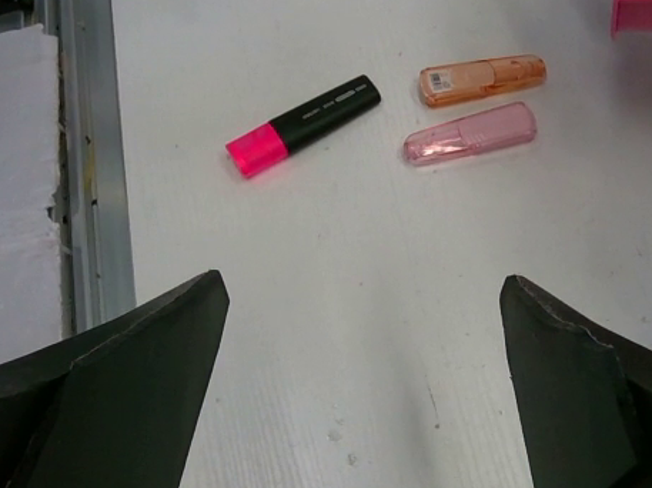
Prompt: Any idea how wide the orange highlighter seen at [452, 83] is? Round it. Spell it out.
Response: one inch

